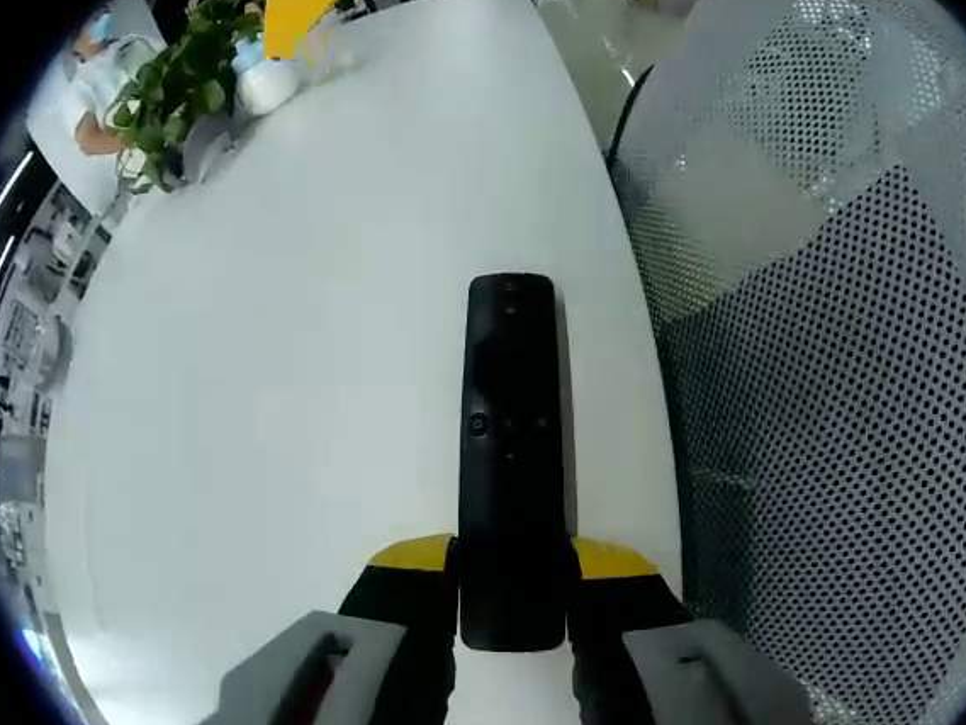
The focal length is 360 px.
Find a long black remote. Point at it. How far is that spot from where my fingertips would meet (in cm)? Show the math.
Where the fingertips would meet: at (509, 497), depth ≈ 12.4 cm
Long black remote: at (515, 539), depth ≈ 10.7 cm
Ahead = object depth − fingertip depth = 10.7 − 12.4 = -1.7 cm
Right of the fingertips ≈ 0.2 cm
Down from the fingertips ≈ 0.8 cm
Distance = √(ahead² + right² + down²) = √((-1.7)² + 0.2² + 0.8²) = 1.9 cm
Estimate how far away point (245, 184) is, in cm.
27.4
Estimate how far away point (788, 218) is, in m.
0.098
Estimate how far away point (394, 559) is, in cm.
8.5
